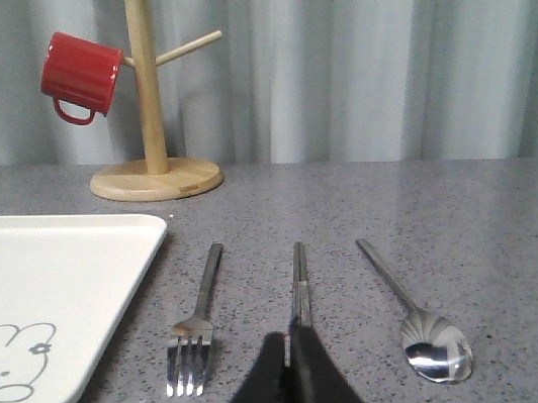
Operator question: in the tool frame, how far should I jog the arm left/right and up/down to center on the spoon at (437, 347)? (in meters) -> 0.079 meters to the right, 0.082 meters down.
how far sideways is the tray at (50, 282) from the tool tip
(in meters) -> 0.171 meters to the left.
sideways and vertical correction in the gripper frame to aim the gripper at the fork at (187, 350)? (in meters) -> 0.054 meters to the left, 0.080 meters down.
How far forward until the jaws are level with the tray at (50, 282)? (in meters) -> ~0.224 meters.
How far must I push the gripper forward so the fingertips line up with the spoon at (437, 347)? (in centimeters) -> ~13.2 centimeters.
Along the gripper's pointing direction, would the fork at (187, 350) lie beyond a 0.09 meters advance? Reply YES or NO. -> YES.
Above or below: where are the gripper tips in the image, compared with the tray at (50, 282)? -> Below.
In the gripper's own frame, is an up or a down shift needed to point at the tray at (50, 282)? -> Down.
